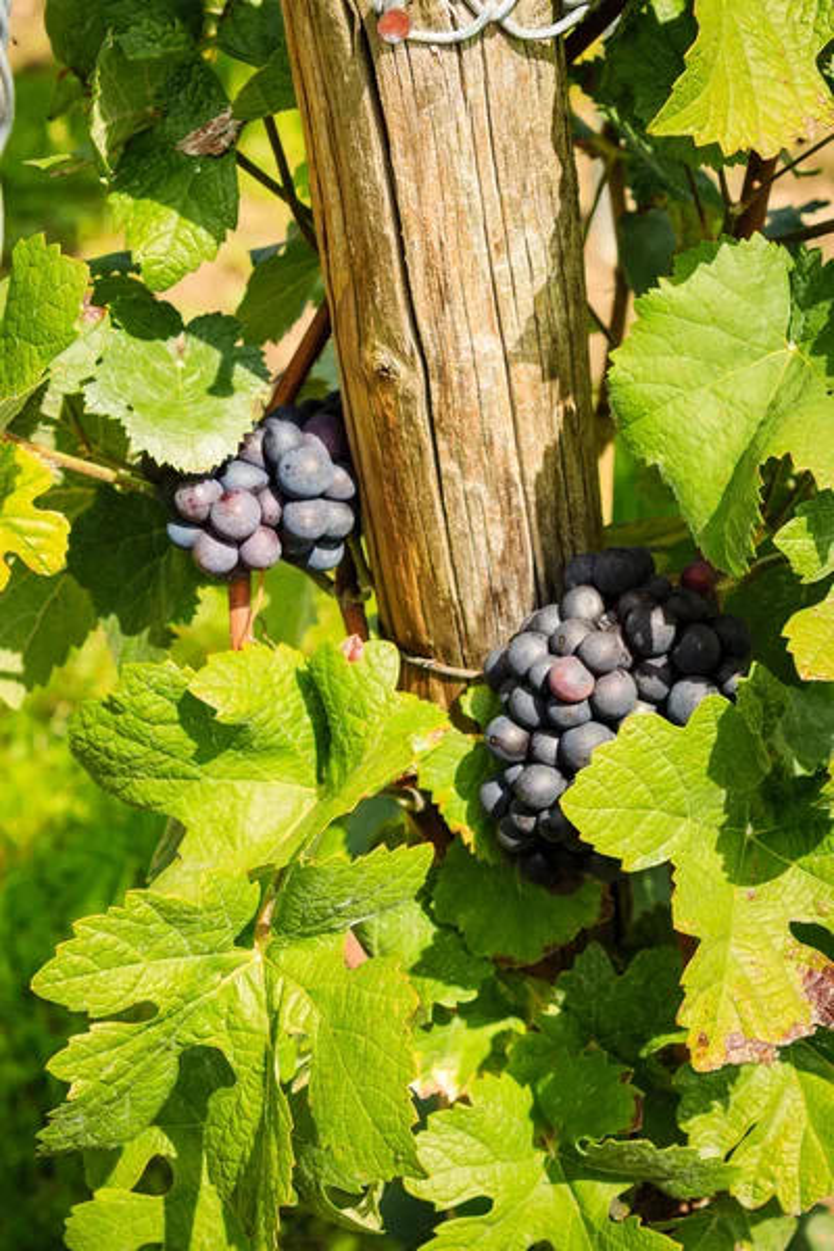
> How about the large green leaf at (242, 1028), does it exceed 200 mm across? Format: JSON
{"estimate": false}
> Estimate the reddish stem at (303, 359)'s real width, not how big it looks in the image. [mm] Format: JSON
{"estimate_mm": 9}
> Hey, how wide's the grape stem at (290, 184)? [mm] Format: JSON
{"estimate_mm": 5}
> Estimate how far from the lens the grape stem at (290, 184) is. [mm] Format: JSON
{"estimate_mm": 812}
